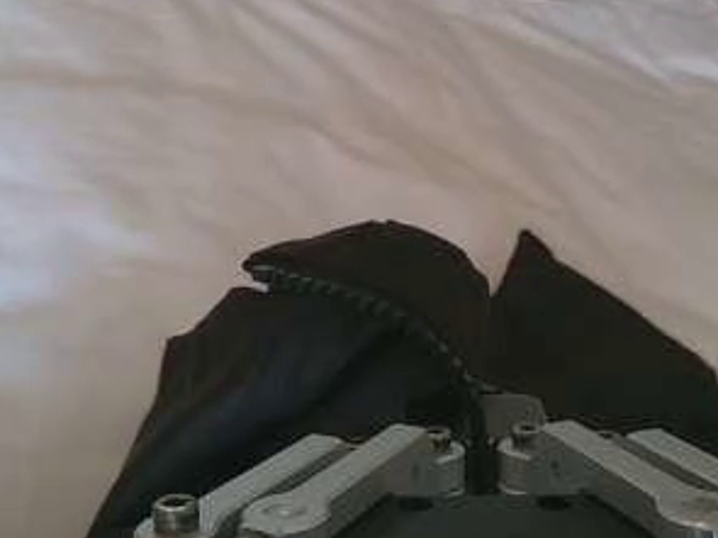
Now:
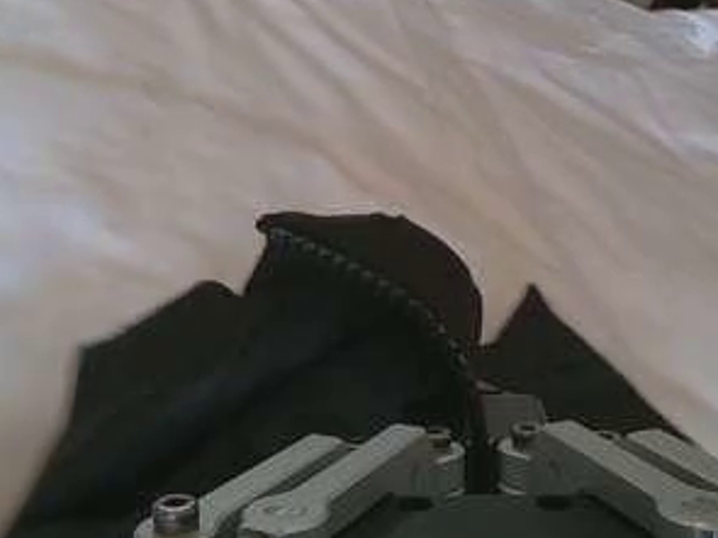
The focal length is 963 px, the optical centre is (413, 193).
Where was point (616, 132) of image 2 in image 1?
[600, 68]
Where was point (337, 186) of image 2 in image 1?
[334, 160]
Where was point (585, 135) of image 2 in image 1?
[569, 74]
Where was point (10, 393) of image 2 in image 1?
[61, 392]
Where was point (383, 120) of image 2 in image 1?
[371, 87]
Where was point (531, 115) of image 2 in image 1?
[515, 62]
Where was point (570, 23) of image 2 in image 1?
out of view
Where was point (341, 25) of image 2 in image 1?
out of view
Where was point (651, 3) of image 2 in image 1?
out of view
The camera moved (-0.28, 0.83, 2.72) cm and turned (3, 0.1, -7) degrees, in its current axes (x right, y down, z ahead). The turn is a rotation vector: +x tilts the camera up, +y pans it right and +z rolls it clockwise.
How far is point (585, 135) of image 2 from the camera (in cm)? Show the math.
Same point in image 1: (569, 74)
Lens distortion: small
Corrected for the turn = (569, 74) rotated by (-3, -0.1, 7) degrees = (577, 144)
Disparity in y = 144 - 135 = 9 px, too small to triangulate
Estimated depth ≈ 92.6 cm
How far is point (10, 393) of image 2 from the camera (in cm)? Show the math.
Same point in image 1: (61, 392)
Lens distortion: small
Corrected for the turn = (61, 392) rotated by (-3, -0.1, 7) degrees = (30, 400)
Disparity in x = 30 - 10 = 20 px
Pixels from centre = 30 - 413 = -383 px
Depth = (focal length * move right - pixels from centre * move ahead) / disparity = (963 * (-0.28) - (-383) * 2.72) / 20 = (-269.64 - (-1041.76)) / 20 = 772.12 / 20 = 38.6 cm
